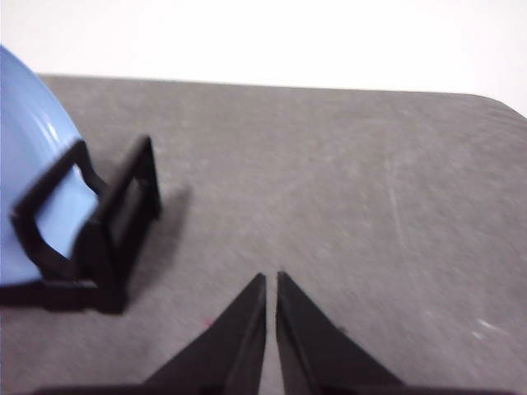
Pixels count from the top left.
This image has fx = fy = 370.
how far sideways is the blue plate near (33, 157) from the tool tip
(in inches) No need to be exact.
8 inches to the left.

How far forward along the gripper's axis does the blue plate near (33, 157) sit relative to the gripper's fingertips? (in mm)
~193 millimeters.

